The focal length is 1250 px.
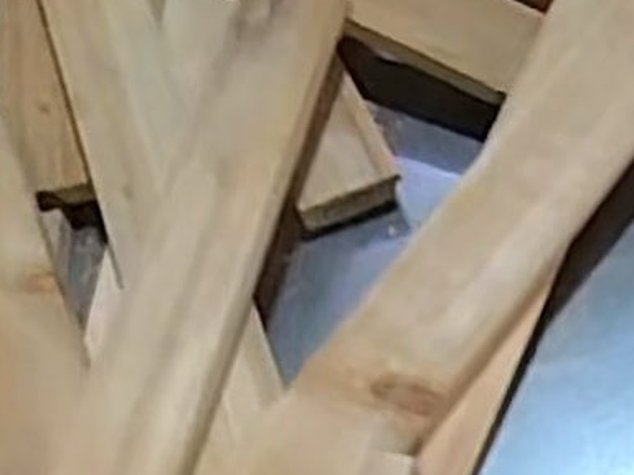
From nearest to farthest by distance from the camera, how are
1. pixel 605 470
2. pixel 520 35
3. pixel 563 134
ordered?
pixel 605 470 < pixel 563 134 < pixel 520 35

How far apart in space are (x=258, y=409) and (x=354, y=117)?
240 millimetres

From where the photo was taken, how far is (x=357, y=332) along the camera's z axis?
66.8cm

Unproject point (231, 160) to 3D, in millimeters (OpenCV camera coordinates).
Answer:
(-51, -47, 777)

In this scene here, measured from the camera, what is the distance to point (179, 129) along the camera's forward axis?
0.813 m

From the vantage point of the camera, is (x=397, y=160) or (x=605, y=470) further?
(x=397, y=160)

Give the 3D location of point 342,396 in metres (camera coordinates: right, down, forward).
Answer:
(0.014, 0.085, 0.661)

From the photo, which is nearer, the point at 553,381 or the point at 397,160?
the point at 553,381

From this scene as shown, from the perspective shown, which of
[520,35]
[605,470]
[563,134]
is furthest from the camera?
[520,35]

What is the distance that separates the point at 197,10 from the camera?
0.919m

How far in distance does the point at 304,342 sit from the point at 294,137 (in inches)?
5.00

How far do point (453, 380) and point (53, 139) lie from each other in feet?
1.158

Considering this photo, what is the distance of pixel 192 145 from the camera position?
803mm

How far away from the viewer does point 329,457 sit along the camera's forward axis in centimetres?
65.0

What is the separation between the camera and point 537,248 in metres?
0.707

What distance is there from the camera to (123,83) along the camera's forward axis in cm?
86.4

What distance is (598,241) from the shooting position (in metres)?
0.765

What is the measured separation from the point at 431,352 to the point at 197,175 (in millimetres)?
192

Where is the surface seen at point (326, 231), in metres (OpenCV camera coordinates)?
(0.006, -0.004, 0.815)

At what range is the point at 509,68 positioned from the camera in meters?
0.821

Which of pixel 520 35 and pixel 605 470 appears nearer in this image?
pixel 605 470

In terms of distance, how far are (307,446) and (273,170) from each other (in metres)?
0.188

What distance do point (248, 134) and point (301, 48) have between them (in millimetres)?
82
